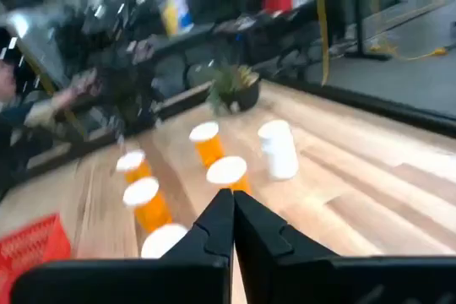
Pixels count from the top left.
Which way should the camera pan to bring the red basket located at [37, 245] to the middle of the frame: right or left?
Left.

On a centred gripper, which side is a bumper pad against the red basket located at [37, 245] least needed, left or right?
Right.

